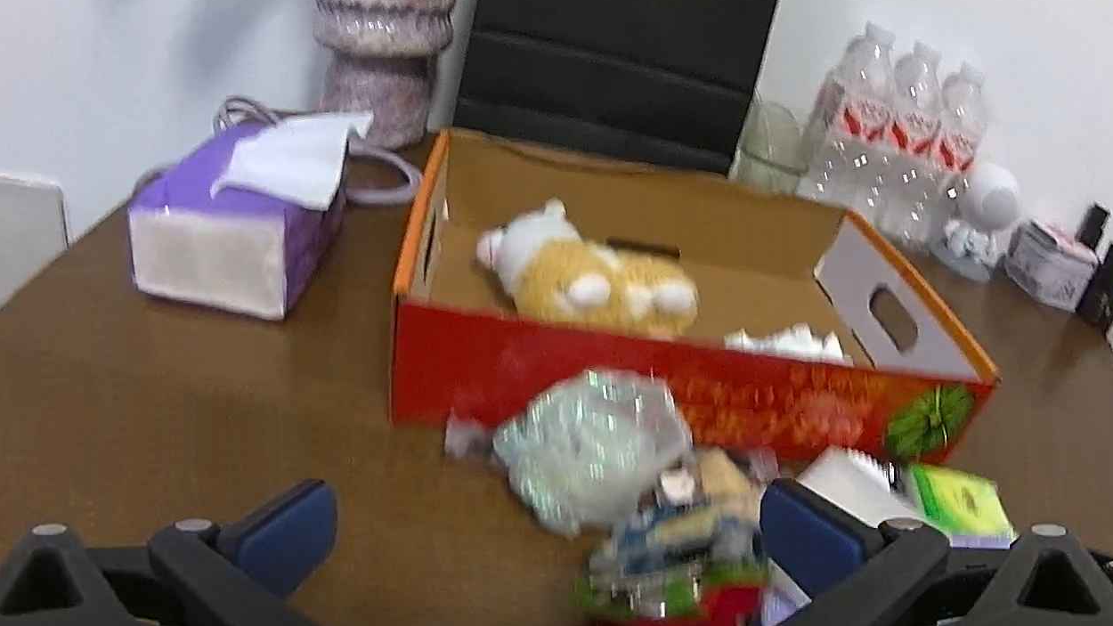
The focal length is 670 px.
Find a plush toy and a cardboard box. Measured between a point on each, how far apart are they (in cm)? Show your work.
Plush toy: pixel (556, 275), depth ≈ 35.3 cm
Cardboard box: pixel (768, 264), depth ≈ 52.9 cm
Offset in the image plane ≈ 17.9 cm
Depth offset = 52.9 − 35.3 = 17.6 cm
Distance = √(offset in the image plane² + depth offset²) = √(17.9² + 17.6²) = 25.1 cm
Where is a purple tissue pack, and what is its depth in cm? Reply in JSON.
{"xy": [239, 251], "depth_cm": 33.0}
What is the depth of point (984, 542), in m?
0.269
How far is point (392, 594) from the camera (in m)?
0.233
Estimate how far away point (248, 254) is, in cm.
33.1
